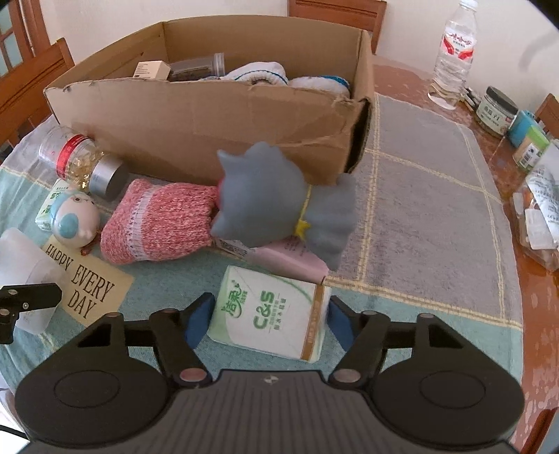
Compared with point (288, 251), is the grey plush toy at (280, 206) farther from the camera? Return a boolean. False
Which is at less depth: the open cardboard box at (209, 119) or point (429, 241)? open cardboard box at (209, 119)
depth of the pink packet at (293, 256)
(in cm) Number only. 14.5
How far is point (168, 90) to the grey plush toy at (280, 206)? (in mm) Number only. 95
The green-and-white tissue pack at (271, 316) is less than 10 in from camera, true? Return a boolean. True
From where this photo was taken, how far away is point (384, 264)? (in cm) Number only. 17.5
